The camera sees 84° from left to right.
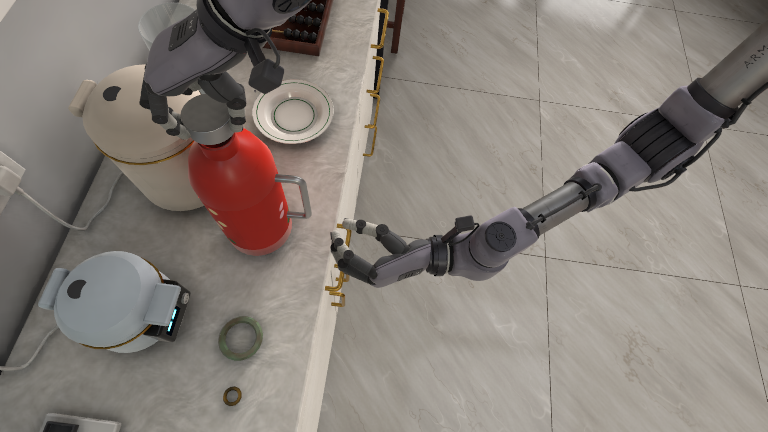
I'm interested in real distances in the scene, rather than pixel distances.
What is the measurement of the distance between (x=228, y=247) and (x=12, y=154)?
0.35 meters

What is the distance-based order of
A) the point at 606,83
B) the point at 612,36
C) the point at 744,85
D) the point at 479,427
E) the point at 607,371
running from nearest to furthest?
the point at 744,85 < the point at 479,427 < the point at 607,371 < the point at 606,83 < the point at 612,36

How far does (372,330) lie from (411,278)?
0.24 metres

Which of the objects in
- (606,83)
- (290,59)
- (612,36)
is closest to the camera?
(290,59)

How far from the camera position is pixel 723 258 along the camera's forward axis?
69.11 inches

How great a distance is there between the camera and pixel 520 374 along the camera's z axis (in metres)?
1.50

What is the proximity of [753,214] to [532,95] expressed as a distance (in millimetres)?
1087

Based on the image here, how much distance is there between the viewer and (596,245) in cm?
173.6

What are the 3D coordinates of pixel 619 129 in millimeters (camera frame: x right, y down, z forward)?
(1110, -408, 1997)

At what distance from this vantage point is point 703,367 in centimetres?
156.2

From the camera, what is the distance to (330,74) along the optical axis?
975 mm

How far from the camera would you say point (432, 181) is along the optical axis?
1.80 meters

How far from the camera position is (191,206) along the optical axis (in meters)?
0.78

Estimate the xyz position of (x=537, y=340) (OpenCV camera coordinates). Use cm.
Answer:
(56.4, 45.8, 155.7)

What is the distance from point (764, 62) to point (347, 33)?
2.617 ft

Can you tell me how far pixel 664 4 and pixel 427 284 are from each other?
85.91 inches

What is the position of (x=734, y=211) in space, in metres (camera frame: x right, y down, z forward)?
(1.536, -0.020, 1.855)

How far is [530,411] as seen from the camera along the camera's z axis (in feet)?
4.77

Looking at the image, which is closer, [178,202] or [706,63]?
[178,202]

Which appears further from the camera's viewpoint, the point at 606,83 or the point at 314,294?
the point at 606,83

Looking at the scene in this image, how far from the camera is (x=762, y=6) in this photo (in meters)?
2.46

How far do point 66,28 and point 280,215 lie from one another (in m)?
0.49

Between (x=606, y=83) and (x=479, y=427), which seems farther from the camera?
(x=606, y=83)
